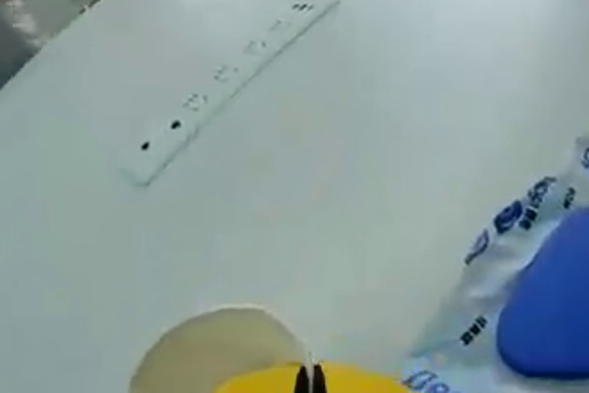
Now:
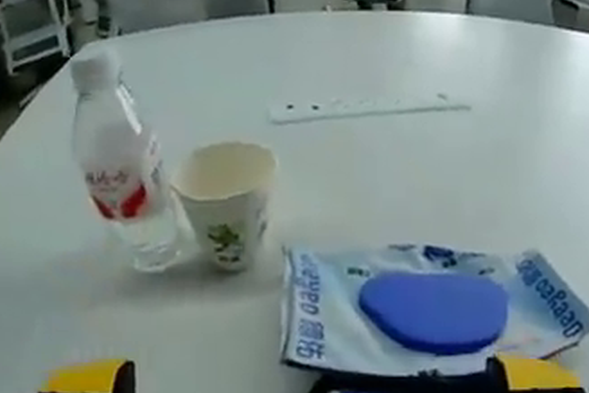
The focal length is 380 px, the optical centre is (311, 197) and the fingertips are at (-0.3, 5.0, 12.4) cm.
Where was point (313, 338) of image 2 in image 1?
out of view
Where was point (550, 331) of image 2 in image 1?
out of view
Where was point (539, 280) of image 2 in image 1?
out of view
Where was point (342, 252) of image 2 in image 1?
[433, 323]
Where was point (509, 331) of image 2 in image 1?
out of view
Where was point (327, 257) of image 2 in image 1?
[429, 347]
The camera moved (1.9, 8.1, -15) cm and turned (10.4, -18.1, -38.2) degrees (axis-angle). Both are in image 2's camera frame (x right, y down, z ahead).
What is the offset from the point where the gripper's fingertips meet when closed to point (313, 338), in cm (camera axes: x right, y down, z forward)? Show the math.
Match in image 1: out of view, so can't triangulate
Depth by eye ≈ 20.3 cm
Right of the camera ≈ 0.1 cm
Down from the camera ≈ 8.0 cm
Offset = (right, down, depth) - fingertips = (0.1, 8.0, 20.3) - (-0.3, 5.0, 12.4) = (0.4, 3.0, 7.9) cm
Between the fingers? no
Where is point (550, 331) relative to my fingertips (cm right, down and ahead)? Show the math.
Match in image 1: out of view, so can't triangulate
Depth by eye ≈ 21.0 cm
Right of the camera ≈ 16.3 cm
Down from the camera ≈ 9.1 cm
Offset = (right, down, depth) - fingertips = (16.3, 9.1, 21.0) - (-0.3, 5.0, 12.4) = (16.6, 4.1, 8.6) cm
Between the fingers? no
